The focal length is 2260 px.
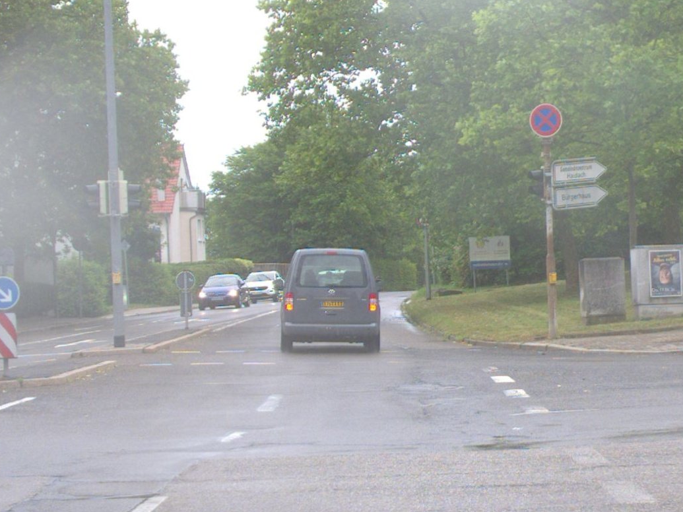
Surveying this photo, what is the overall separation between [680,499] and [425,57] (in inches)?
1748

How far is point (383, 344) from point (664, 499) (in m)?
24.8

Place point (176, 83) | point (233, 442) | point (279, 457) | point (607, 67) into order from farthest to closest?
point (176, 83)
point (607, 67)
point (233, 442)
point (279, 457)

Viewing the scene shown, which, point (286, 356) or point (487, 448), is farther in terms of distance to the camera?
point (286, 356)

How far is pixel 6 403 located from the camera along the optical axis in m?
28.1

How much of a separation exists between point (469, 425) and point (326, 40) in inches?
1564

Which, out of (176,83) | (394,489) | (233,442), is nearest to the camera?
(394,489)

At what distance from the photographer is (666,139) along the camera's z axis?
158 ft

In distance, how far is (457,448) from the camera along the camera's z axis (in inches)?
774

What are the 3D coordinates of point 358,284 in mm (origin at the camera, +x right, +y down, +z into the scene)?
(291, 483, 38684)

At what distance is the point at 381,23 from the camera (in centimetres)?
6079

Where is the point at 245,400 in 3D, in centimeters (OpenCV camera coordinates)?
(-117, 174, 2764)

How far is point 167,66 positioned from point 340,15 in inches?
570

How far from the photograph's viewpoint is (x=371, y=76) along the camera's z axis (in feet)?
202

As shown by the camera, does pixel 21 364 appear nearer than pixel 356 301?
Yes

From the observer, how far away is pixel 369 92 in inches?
2598

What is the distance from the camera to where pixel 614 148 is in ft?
158

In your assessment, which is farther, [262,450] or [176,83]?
[176,83]

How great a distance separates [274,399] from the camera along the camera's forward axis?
27694mm

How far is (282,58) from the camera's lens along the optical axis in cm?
6419

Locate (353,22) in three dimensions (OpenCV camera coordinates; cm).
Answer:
(31, -612, 5989)

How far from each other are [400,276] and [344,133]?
90.4 ft

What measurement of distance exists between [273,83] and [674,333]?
25907mm
